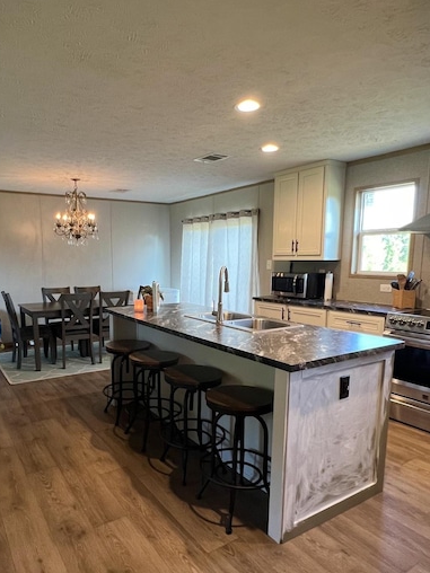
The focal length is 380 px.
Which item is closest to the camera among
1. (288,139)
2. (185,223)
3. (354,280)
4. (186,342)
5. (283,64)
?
(283,64)

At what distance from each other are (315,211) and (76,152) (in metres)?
2.72

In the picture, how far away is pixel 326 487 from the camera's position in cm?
211

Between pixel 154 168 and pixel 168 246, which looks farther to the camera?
pixel 168 246

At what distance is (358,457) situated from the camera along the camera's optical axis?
2.25m

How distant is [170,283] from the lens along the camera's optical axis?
783cm

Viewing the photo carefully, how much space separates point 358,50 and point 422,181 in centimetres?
226

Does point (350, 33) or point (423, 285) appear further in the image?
point (423, 285)

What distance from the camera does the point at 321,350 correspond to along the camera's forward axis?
6.79ft

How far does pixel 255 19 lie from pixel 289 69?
0.54 meters

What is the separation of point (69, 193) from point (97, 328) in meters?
2.03

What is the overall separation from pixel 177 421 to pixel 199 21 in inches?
97.7

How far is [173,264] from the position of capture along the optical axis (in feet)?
25.3

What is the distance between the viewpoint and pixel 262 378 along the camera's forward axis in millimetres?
2366

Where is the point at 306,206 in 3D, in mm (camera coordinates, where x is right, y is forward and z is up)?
(1029, 4694, 905)

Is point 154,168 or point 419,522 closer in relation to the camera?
point 419,522

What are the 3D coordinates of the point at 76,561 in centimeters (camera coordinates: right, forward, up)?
(-67, 165, -133)

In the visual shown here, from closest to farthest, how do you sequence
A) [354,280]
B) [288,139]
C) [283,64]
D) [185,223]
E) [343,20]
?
[343,20] < [283,64] < [288,139] < [354,280] < [185,223]

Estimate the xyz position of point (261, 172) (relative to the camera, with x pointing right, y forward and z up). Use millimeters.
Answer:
(537, 5005, 1418)

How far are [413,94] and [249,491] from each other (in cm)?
282

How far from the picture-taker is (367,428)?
227 centimetres

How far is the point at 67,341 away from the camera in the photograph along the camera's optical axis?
16.3 ft

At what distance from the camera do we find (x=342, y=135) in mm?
3616
